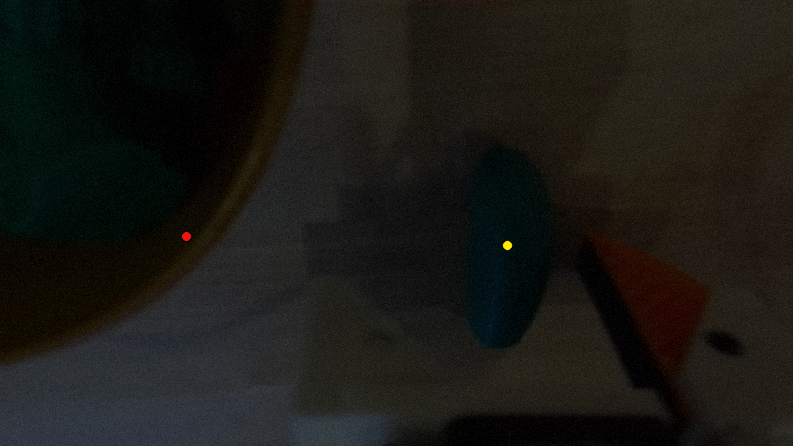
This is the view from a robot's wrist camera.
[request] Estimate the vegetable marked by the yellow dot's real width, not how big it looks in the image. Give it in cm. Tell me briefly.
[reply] Best guess: 2.9 centimetres.
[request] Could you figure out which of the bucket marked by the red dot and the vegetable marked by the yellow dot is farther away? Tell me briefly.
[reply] The vegetable lies farther out.
